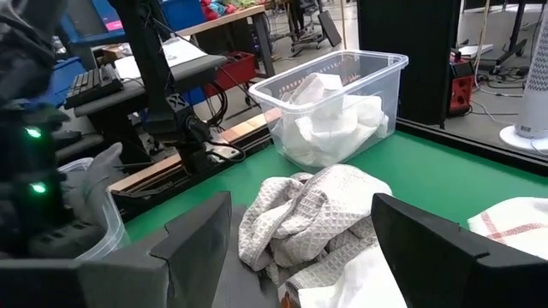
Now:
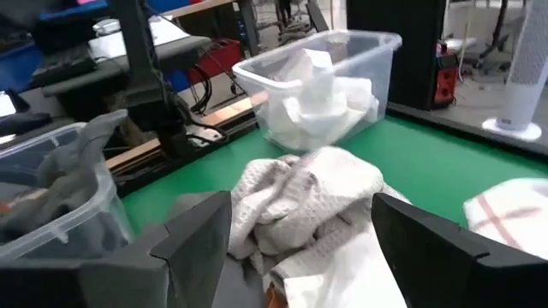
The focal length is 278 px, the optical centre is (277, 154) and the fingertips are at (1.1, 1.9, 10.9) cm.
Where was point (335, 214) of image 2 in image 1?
[345, 229]
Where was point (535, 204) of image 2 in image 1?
[535, 221]
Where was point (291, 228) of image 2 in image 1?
[304, 242]
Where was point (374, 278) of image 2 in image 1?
[379, 287]
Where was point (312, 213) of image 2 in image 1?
[324, 229]
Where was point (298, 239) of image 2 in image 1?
[311, 252]
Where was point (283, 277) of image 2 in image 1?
[298, 288]
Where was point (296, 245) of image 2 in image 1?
[309, 259]
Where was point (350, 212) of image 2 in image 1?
[360, 227]
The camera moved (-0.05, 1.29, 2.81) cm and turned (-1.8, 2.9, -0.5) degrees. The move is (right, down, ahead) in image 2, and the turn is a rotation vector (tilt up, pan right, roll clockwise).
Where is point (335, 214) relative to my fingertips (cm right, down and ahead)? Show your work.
In image 1: (345, 229)
Lens distortion: small
Corrected for the turn = (345, 229) rotated by (1.8, -2.9, 0.5) degrees = (329, 219)
Shift in x = 329 - 335 = -6 px, too small to triangulate
Depth by eye: about 27.3 cm
Right of the camera = (x - centre x) * depth / focal length = (335 - 277) * 27.3 / 278 = 5.7 cm
Down from the camera = (y - centre y) * depth / focal length = (214 - 154) * 27.3 / 278 = 5.9 cm
From the fingertips = (right, down, depth) - fingertips = (5.7, 5.9, 27.3) - (1.1, 1.9, 10.9) = (4.6, 4.0, 16.4) cm
Between the fingers? no
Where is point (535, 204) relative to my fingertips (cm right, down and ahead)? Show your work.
In image 1: (535, 221)
Lens distortion: small
Corrected for the turn = (535, 221) rotated by (1.8, -2.9, 0.5) degrees = (508, 211)
Shift in x = 508 - 535 = -27 px
Pixels from centre = 508 - 277 = 231 px
Depth = (focal length * move right - pixels from centre * move ahead) / shift = (278 * (-0.05) - 231 * 2.81) / (-27) = (-13.9 - 649.11) / (-27) = -663.01 / (-27) = 24.6 cm
Right of the camera: about 23.1 cm
Down from the camera: about 4.4 cm
From the fingertips = (right, down, depth) - fingertips = (23.1, 4.4, 24.6) - (1.1, 1.9, 10.9) = (22.0, 2.5, 13.7) cm
Between the fingers? no
